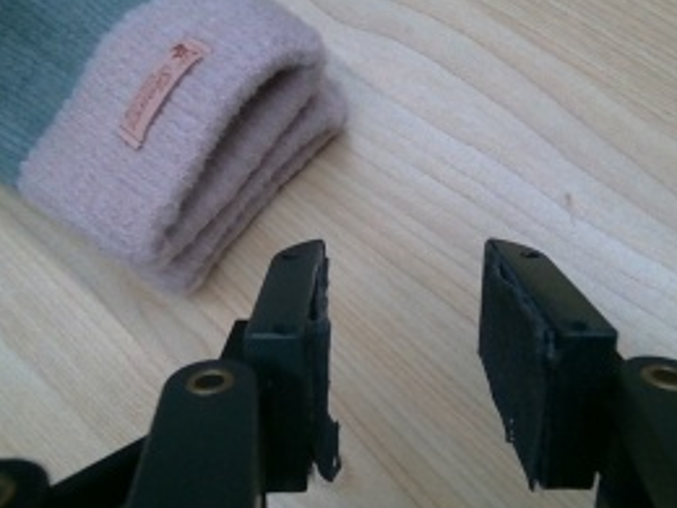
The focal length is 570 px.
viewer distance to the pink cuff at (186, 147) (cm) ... 13.7
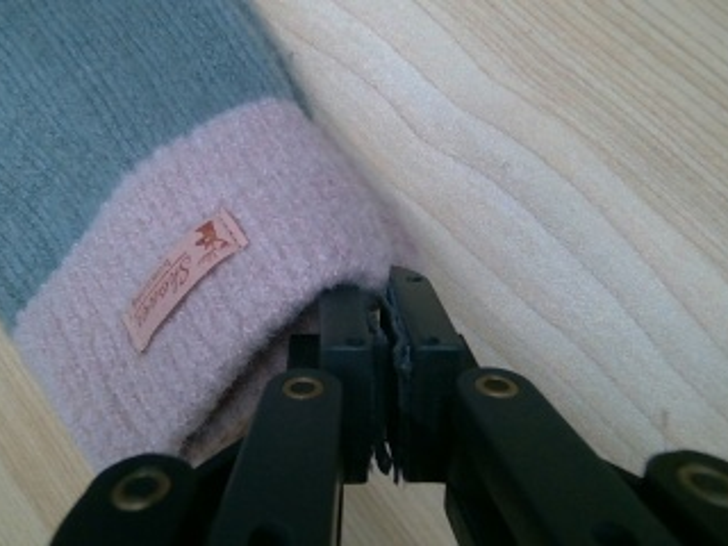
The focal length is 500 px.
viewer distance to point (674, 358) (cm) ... 13.1
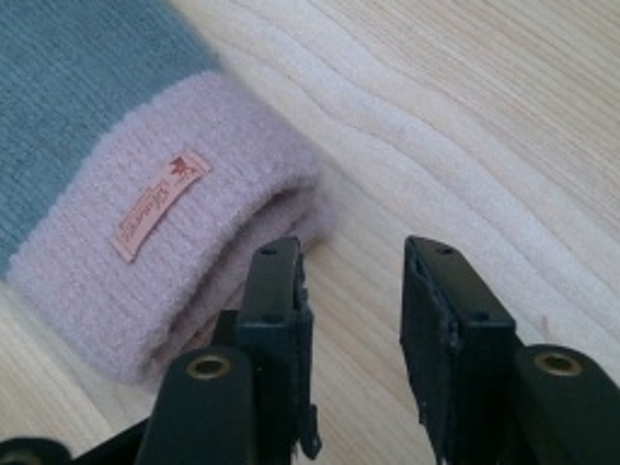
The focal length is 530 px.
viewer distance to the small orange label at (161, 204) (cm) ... 13.2
